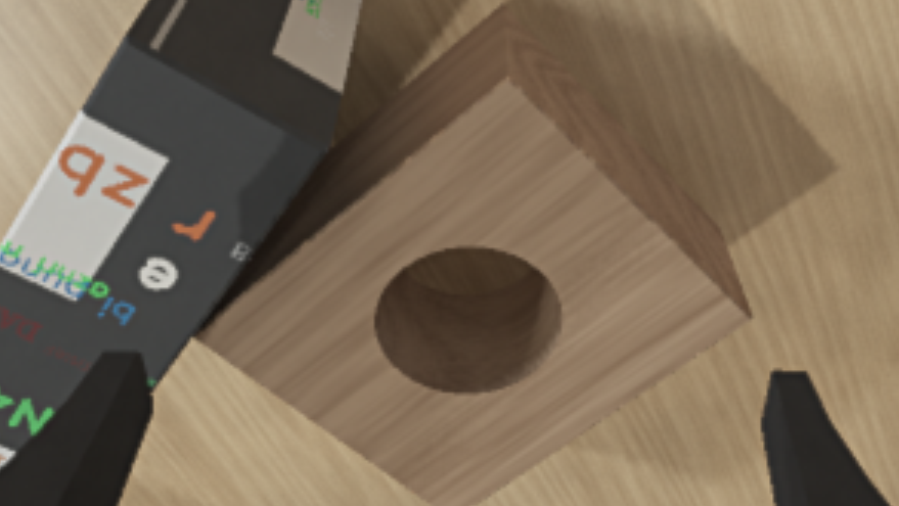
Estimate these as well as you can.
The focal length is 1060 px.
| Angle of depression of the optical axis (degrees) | 54° |
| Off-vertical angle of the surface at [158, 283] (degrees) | 90° |
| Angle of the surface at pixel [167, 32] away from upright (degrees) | 0° |
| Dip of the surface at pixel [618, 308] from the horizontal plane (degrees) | 0° |
